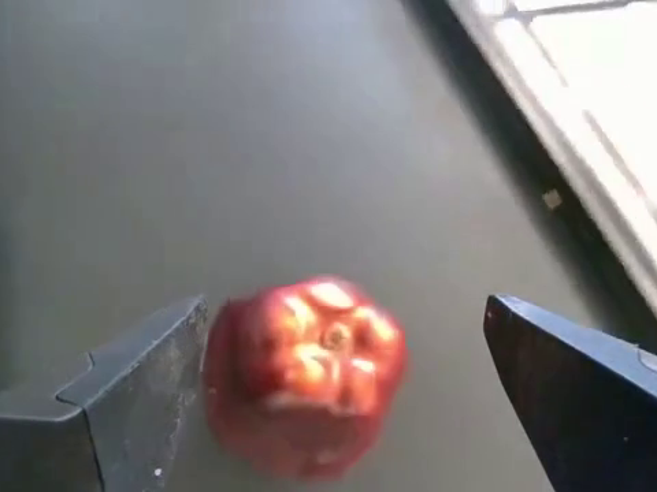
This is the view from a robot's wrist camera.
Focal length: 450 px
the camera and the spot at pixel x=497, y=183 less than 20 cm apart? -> no
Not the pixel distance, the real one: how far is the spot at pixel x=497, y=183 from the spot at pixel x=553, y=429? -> 219 mm
